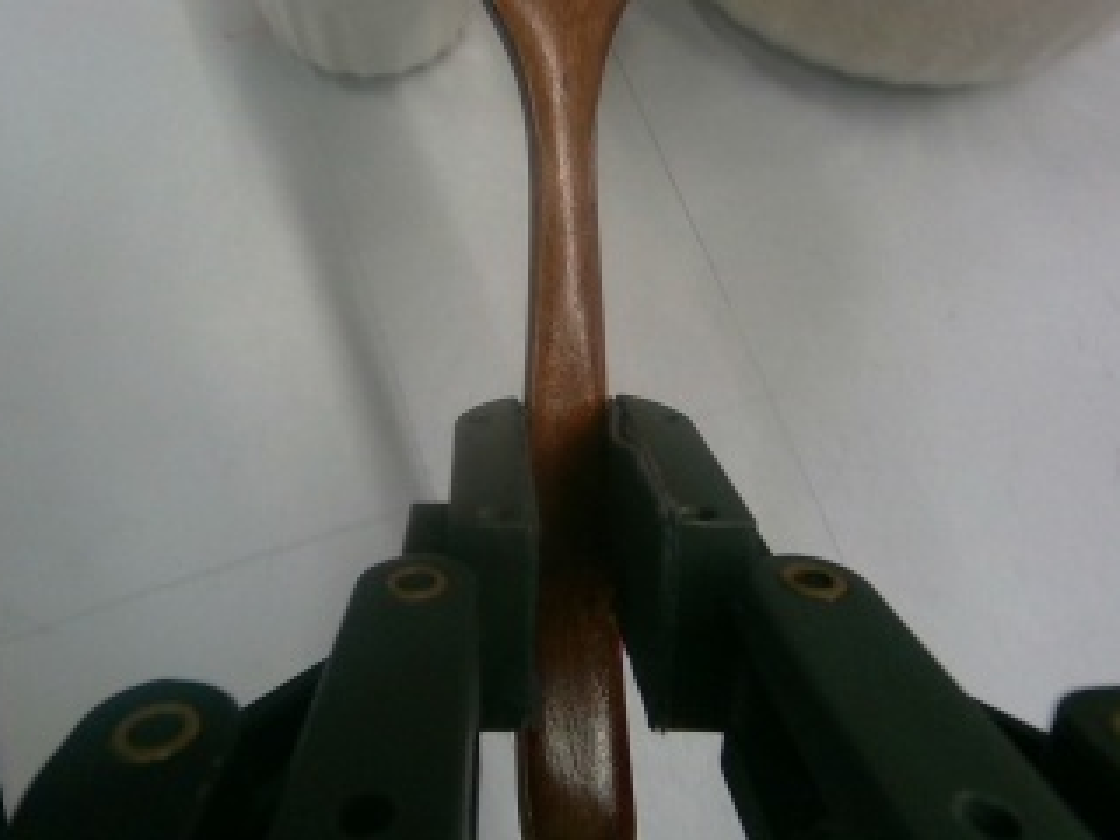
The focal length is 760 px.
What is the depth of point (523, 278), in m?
0.206
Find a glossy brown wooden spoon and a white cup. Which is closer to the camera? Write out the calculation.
Glossy brown wooden spoon: at (565, 393), depth ≈ 9.6 cm
White cup: at (362, 40), depth ≈ 20.1 cm
Compare the depths: 9.6 < 20.1
Closer to the camera: glossy brown wooden spoon
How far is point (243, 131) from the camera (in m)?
0.212
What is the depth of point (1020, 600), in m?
0.194
